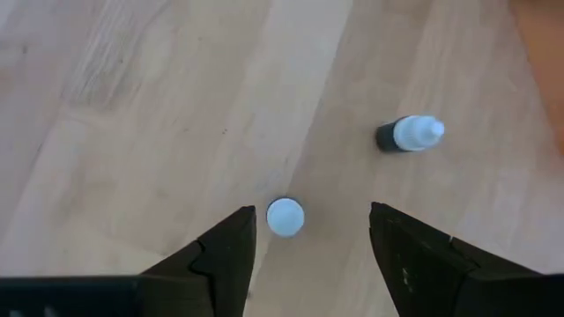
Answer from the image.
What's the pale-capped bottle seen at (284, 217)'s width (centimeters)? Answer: Somewhere near 1.9 centimeters.
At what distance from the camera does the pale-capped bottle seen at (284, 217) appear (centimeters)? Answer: The pale-capped bottle seen at (284, 217) sits about 13.6 centimeters away.
